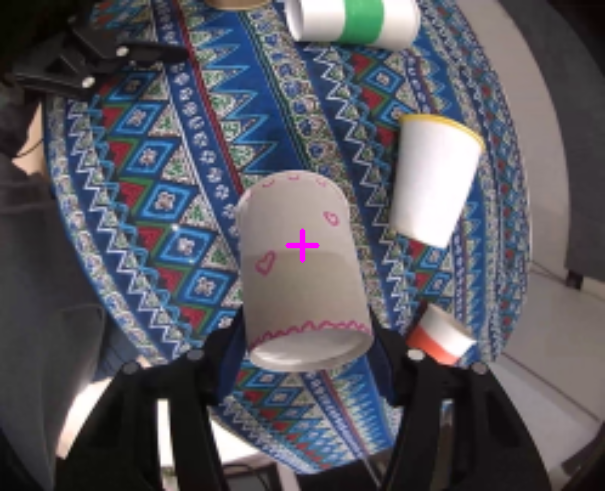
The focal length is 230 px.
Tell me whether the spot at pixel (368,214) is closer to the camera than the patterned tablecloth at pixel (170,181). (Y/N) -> N
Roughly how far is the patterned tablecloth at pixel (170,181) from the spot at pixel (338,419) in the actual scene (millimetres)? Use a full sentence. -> The 3D distance between the patterned tablecloth at pixel (170,181) and the spot at pixel (338,419) comes to 328 mm.
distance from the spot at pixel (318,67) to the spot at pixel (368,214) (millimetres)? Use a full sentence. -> The spot at pixel (318,67) and the spot at pixel (368,214) are 132 mm apart.
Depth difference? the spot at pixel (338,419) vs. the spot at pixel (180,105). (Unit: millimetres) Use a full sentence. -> Measured from the camera, the spot at pixel (338,419) sits behind the spot at pixel (180,105) by 120 mm.
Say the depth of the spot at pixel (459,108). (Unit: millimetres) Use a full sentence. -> From the look of it, the spot at pixel (459,108) is 185 mm from the camera.
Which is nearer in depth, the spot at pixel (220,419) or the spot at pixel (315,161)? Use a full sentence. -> Of the spot at pixel (220,419) and the spot at pixel (315,161), the one in front from the camera's view is the spot at pixel (315,161).
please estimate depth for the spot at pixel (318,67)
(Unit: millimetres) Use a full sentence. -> The estimated depth of the spot at pixel (318,67) from the camera is 143 mm.
